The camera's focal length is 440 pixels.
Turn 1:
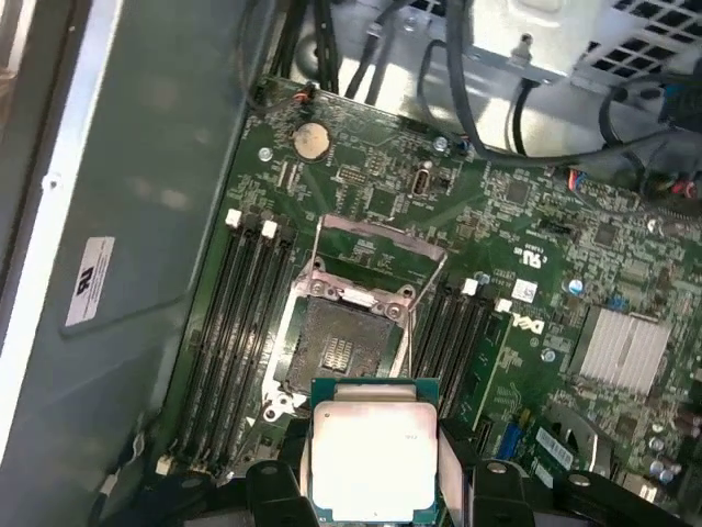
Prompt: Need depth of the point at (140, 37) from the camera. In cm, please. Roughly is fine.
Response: 12

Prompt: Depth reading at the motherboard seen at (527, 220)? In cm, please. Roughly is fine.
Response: 26

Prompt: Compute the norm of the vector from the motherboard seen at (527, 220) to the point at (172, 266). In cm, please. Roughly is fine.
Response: 20

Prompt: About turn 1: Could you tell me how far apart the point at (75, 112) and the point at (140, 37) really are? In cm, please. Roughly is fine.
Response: 3

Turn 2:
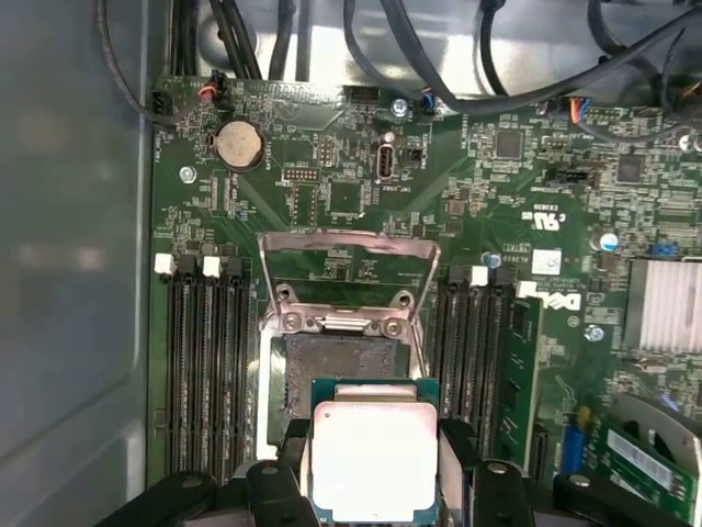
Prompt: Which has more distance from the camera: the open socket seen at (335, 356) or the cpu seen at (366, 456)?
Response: open socket

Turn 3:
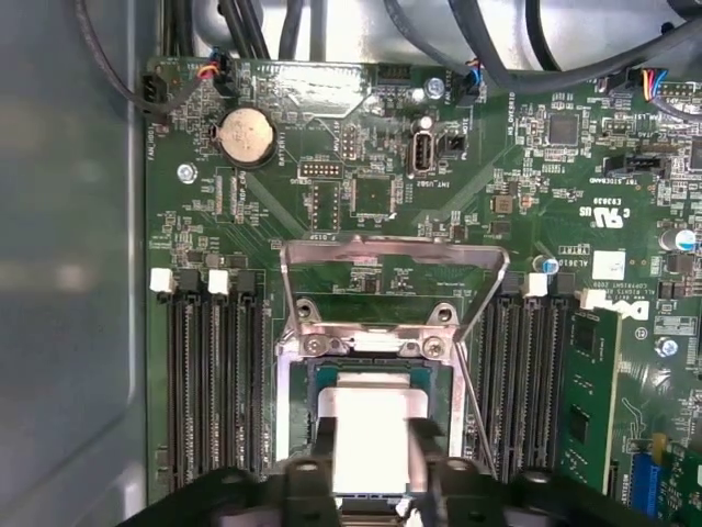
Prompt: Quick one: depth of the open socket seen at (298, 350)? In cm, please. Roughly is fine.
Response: 17

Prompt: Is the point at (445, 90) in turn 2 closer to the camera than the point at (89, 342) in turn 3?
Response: no

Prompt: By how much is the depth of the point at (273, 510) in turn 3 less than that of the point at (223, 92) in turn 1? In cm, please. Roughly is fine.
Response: 11

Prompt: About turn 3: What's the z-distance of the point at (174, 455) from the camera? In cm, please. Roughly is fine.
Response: 18

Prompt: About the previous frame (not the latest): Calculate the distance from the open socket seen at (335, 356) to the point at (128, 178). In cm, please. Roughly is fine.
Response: 12

